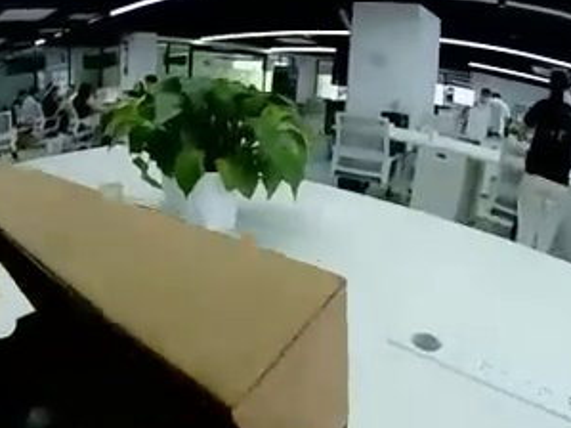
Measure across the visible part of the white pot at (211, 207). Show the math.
Real size ≈ 13.7 cm
Opposite edges: (165, 201), (237, 201)
Size in the image = 237 − 165 = 72 px
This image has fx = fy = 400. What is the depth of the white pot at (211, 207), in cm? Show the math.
Distance from the camera = focal length × real size ÷ size in the image = 400 × 13.7 ÷ 72 = 76.1 cm
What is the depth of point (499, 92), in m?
5.000
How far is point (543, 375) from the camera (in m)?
0.391
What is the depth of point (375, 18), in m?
4.573
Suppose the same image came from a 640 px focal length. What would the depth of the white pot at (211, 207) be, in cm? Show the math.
Distance from the camera = focal length × real size ÷ size in the image = 640 × 13.7 ÷ 72 = 121.8 cm
